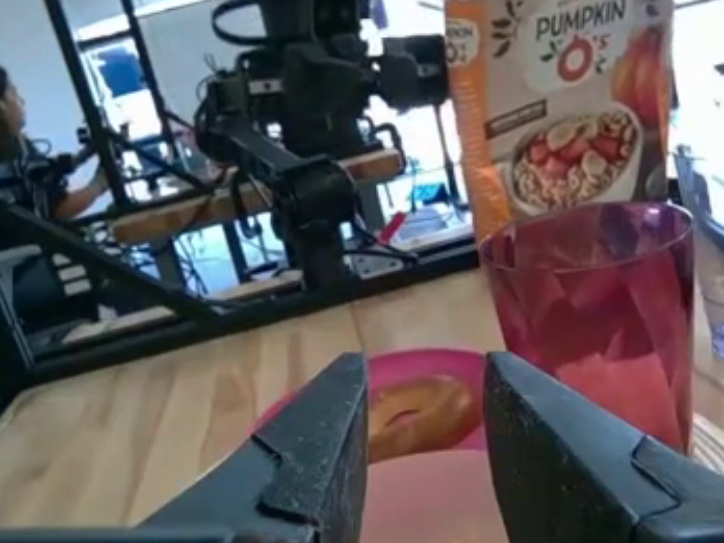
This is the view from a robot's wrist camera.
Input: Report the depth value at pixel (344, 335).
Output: It's roughly 67.4 centimetres from the lens.
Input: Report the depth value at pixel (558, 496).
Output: It's roughly 8.0 centimetres from the lens.
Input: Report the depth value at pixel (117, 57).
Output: It's roughly 329.8 centimetres from the lens.
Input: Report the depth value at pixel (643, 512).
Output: It's roughly 6.2 centimetres from the lens.
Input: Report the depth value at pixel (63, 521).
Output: It's roughly 47.7 centimetres from the lens.
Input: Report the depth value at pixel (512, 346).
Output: It's roughly 29.7 centimetres from the lens.
